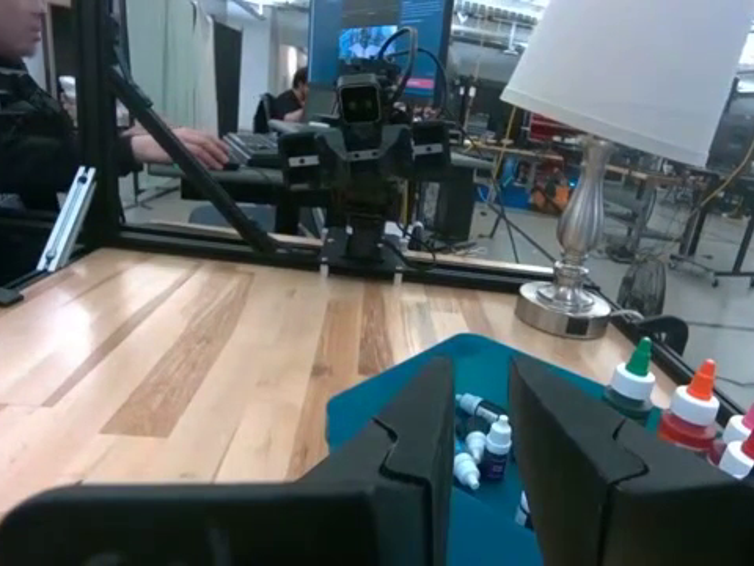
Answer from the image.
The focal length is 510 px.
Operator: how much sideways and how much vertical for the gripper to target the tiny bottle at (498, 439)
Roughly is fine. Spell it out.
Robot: Right one inch, then down seven inches.
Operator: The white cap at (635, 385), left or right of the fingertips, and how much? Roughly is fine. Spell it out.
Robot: Right five inches.
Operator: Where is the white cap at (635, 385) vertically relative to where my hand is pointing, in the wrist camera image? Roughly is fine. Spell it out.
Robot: Down five inches.
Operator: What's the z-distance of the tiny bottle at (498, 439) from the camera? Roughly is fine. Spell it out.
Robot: Fourteen inches.
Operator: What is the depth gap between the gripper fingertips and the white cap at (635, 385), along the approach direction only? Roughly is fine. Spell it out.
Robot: Eight inches.
